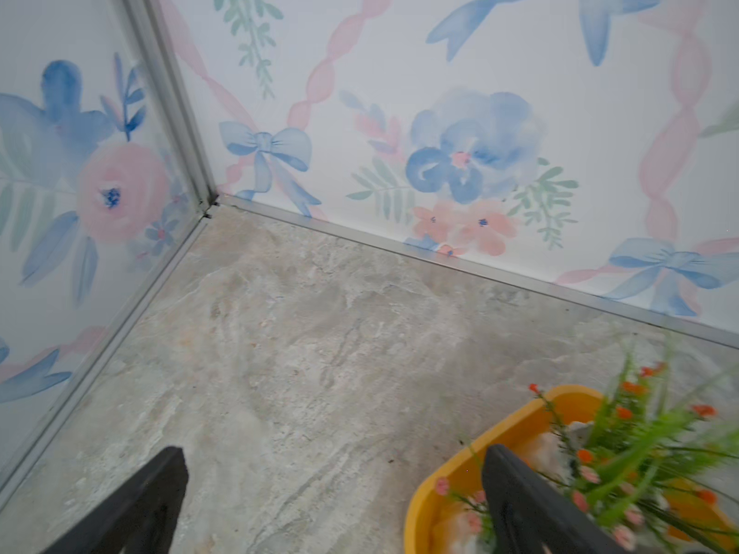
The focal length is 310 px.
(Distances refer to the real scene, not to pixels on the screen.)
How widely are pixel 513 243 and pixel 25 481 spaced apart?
0.620 metres

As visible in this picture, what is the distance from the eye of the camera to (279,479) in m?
0.297

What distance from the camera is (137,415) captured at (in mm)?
306

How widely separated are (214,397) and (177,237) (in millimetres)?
286

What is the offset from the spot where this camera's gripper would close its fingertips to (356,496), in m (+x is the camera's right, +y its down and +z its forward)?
(-0.004, 0.150, 0.207)

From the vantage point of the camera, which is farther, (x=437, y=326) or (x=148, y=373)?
(x=437, y=326)

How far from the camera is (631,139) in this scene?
0.349m

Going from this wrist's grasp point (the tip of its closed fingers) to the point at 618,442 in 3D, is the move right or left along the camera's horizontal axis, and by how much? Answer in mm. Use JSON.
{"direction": "right", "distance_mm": 182}

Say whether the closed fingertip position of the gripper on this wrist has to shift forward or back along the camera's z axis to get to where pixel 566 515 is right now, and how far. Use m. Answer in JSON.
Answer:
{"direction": "back", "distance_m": 0.023}

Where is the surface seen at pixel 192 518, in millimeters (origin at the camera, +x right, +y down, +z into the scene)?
(-166, 211, 268)

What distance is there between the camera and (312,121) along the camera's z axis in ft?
1.312

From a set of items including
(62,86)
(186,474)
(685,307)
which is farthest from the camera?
(685,307)

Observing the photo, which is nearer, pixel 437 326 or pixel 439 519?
pixel 439 519

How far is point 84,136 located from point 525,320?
572 mm

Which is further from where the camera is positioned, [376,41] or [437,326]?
[437,326]

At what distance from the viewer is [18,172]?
0.255m

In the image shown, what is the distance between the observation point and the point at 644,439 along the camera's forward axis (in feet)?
0.716

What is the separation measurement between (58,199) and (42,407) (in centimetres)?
23.1

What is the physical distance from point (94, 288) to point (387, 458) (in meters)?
0.405

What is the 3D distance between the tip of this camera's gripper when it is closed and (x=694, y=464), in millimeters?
251

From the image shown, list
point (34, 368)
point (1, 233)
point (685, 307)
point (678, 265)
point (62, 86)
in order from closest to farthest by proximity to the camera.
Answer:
1. point (1, 233)
2. point (62, 86)
3. point (34, 368)
4. point (678, 265)
5. point (685, 307)

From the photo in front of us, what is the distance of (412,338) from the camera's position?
404mm

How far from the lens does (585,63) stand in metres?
0.311

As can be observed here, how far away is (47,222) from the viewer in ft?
0.943

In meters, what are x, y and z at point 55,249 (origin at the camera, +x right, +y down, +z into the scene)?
(-0.343, -0.028, 0.302)

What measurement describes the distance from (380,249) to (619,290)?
347 millimetres

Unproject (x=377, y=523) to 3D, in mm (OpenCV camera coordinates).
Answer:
(6, 219, 292)
